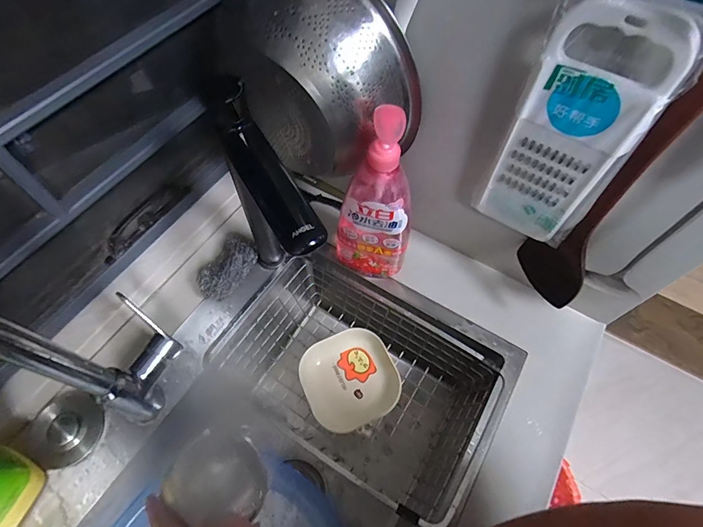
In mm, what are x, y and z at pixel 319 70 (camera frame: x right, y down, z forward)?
(-31, -191, 391)

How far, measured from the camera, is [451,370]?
0.634m

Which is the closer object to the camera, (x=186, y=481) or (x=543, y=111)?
(x=543, y=111)

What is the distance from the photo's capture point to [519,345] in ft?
1.875

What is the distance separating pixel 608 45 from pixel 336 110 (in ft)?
0.791

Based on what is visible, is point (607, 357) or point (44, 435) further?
point (607, 357)

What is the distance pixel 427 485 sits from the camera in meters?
0.536

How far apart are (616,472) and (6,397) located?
163.0cm

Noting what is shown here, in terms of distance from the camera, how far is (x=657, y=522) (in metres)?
0.273

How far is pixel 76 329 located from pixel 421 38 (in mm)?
571

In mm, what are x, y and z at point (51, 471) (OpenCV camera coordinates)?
(-363, 252, 478)

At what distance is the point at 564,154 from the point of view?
0.379 metres

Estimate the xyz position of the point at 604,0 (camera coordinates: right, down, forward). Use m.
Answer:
(0.180, -0.187, 0.282)

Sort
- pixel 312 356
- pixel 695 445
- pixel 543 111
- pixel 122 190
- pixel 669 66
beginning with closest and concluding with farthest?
pixel 669 66, pixel 543 111, pixel 122 190, pixel 312 356, pixel 695 445

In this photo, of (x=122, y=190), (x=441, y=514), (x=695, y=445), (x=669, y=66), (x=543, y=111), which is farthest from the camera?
(x=695, y=445)

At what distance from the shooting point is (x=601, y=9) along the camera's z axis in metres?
0.286

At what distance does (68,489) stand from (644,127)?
2.329 feet

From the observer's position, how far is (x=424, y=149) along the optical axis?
0.546 metres

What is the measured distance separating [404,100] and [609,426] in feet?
4.774

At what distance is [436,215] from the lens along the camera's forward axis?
62.1 cm

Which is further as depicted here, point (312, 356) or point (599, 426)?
point (599, 426)

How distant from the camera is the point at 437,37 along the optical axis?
42.2 centimetres

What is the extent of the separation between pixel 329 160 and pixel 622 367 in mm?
1456
